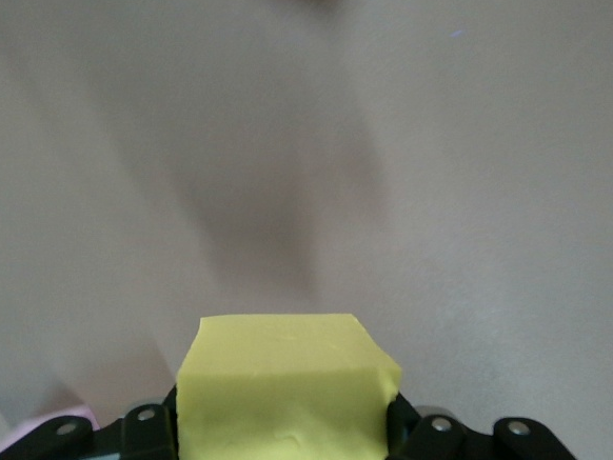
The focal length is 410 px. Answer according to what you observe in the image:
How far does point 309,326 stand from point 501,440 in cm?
7.0

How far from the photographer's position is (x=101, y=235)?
0.874 feet

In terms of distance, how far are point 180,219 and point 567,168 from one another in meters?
0.23

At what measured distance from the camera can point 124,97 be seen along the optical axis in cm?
24.3

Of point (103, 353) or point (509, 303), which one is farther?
point (103, 353)

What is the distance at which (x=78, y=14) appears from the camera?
236 mm

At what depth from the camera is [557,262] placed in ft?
0.77

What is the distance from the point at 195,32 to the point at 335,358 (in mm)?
197

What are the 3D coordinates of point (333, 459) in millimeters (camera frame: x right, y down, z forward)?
(8, 65, 113)

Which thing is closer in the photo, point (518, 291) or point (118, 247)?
point (518, 291)

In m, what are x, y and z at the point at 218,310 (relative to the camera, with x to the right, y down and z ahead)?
(-0.058, 0.053, 0.269)

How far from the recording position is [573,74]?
0.21 m

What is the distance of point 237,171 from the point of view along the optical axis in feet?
0.80

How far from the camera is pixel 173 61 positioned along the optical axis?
235mm

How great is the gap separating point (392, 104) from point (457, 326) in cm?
14.0

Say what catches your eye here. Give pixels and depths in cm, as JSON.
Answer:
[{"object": "yellow block", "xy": [279, 401], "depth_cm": 11.1}]

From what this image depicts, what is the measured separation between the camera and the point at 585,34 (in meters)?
0.21

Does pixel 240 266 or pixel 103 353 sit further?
pixel 103 353
